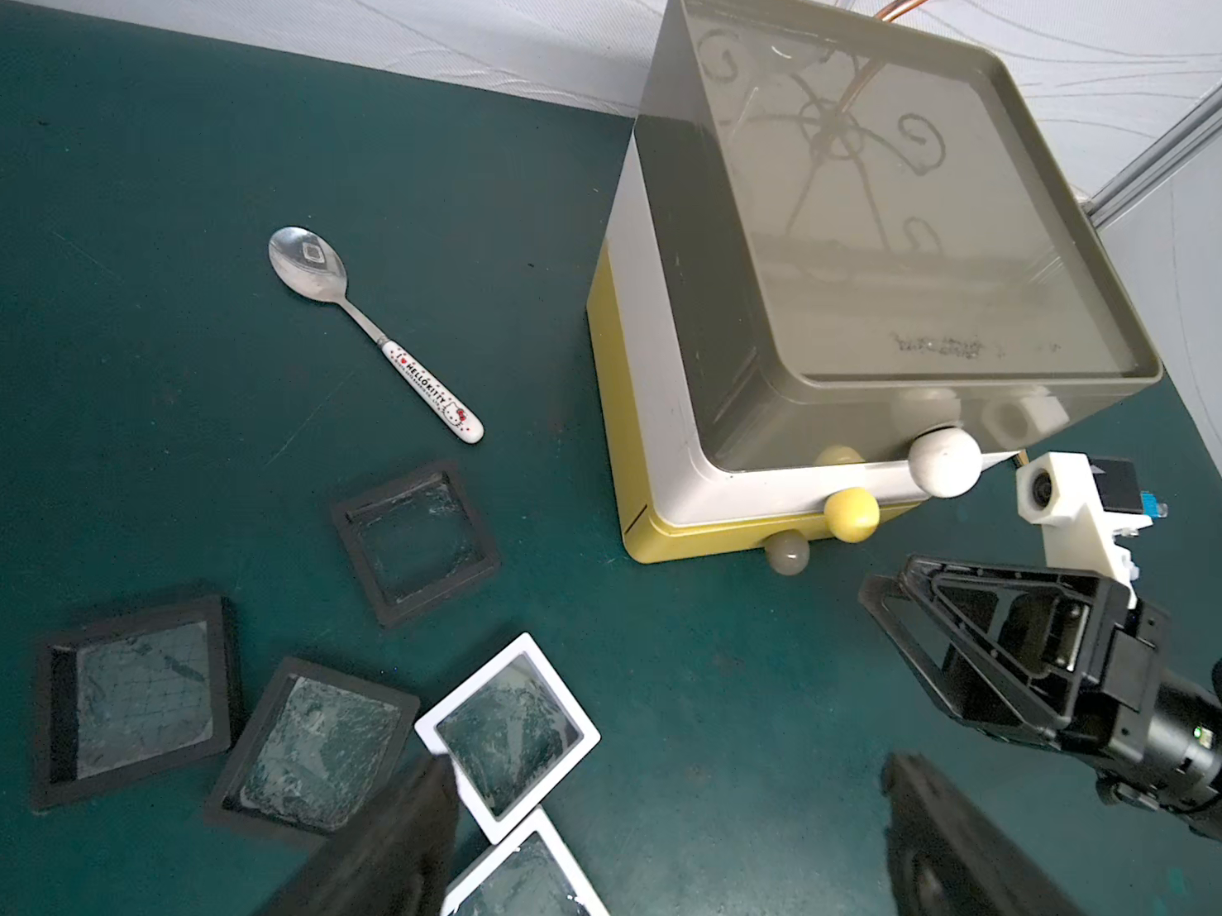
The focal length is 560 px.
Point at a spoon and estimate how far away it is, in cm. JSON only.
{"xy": [307, 264], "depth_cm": 34.6}
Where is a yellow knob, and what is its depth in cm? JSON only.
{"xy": [853, 505], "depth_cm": 28.8}
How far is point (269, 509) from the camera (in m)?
0.305
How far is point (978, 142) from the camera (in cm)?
27.0
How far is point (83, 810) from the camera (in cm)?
24.3
